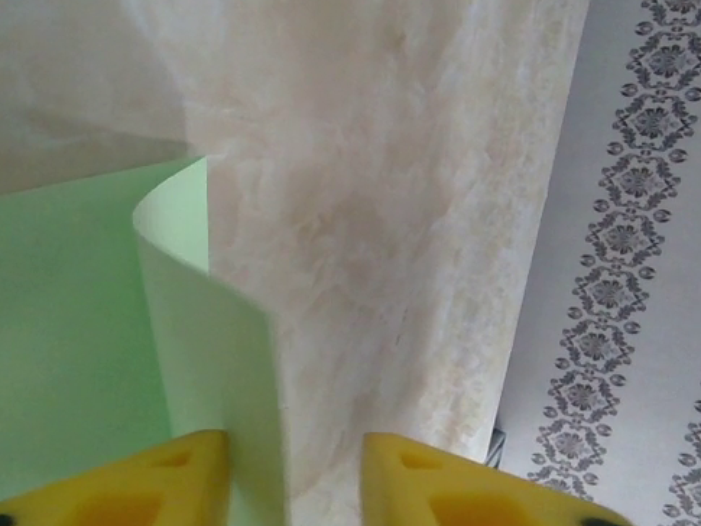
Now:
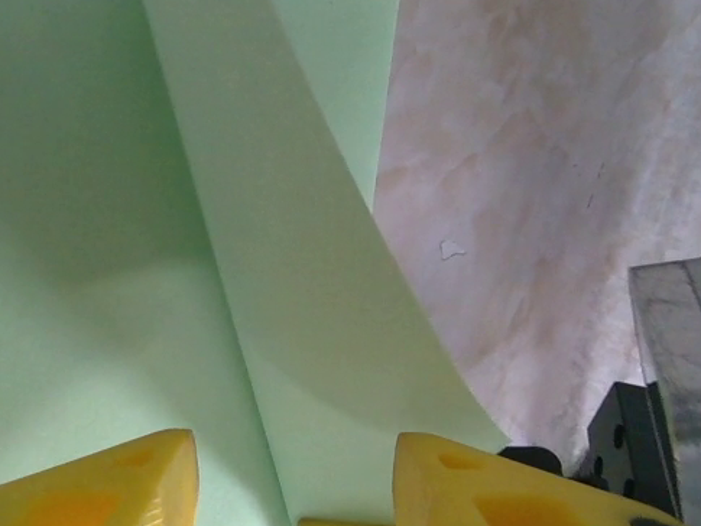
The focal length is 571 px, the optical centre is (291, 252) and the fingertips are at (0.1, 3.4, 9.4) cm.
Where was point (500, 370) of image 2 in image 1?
[327, 495]
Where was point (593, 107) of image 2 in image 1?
[393, 270]
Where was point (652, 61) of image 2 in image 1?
[439, 225]
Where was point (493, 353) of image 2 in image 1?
[319, 482]
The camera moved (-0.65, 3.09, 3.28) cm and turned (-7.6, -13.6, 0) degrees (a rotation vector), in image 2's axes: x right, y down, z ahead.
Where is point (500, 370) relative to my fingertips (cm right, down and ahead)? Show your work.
Same point in image 1: (327, 495)
Lens distortion: small
With the camera's turn undone = (327, 495) rotated by (7.6, 13.6, 0) degrees = (463, 418)
Parallax in y = 418 − 370 = 48 px
Pixels from centre = 418 − 252 = 166 px
Depth = (focal length × move down − pixels from centre × move ahead) / parallax = (571 × 3.09 − 166 × 3.28) / 48 = (1764.39 − 544.48) / 48 = 1219.91 / 48 = 25.4 cm
Right of the camera = (x − centre x) × depth / focal length = (500 − 291) × 25.4 / 571 = 9.3 cm
Down from the camera = (y − centre y) × depth / focal length = (370 − 252) × 25.4 / 571 = 5.2 cm
Offset = (right, down, depth) − fingertips = (9.3, 5.2, 25.4) − (0.1, 3.4, 9.4) = (9.2, 1.8, 16.0) cm
Would the fingertips close on that exact spot? no
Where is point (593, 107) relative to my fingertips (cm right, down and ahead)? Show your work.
Same point in image 1: (393, 270)
Lens distortion: small
With the camera's turn undone = (393, 270) rotated by (7.6, 13.6, 0) degrees = (543, 192)
Parallax in y = 192 − 107 = 85 px
Pixels from centre = 192 − 252 = -60 px
Depth = (focal length × move down − pixels from centre × move ahead) / parallax = (571 × 3.09 − (-60) × 3.28) / 85 = (1764.39 − (-196.8)) / 85 = 1961.19 / 85 = 23.1 cm
Right of the camera ≈ 12.4 cm
Down from the camera ≈ -5.9 cm
Offset = (right, down, depth) − fingertips = (12.4, -5.9, 23.1) − (0.1, 3.4, 9.4) = (12.3, -9.3, 13.7) cm
Would the fingertips close on that exact spot? no
